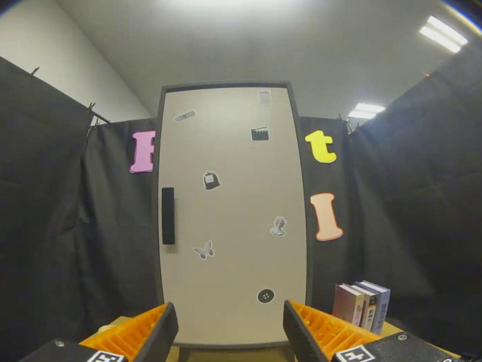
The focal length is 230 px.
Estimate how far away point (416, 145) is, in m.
0.677
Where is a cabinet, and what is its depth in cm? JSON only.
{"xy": [233, 214], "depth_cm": 51.0}
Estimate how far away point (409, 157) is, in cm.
73.1
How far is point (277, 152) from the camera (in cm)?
52.0
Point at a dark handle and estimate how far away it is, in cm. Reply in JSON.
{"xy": [168, 215], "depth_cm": 49.7}
